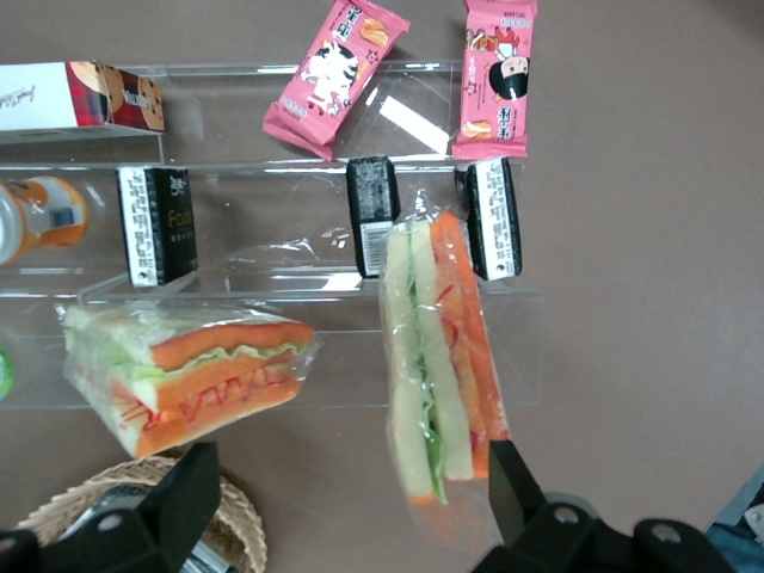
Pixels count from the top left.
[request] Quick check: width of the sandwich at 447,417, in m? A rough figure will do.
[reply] Around 0.05 m across.
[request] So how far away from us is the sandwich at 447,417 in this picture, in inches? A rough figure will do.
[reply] Close to 8 in.
